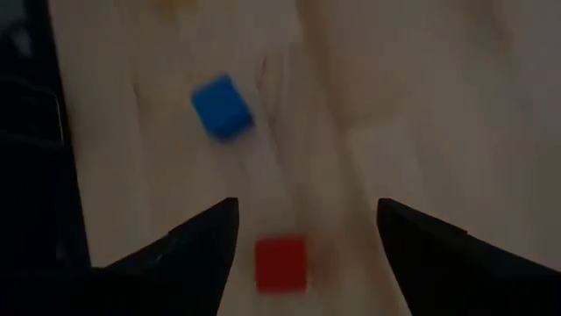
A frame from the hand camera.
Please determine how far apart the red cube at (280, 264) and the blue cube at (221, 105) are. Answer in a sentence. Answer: The red cube at (280, 264) and the blue cube at (221, 105) sit about 0.105 m from each other.
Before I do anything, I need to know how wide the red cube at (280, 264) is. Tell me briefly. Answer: The red cube at (280, 264) is roughly 0.031 m across.
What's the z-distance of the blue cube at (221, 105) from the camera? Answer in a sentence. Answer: The depth at the blue cube at (221, 105) is 0.183 m.
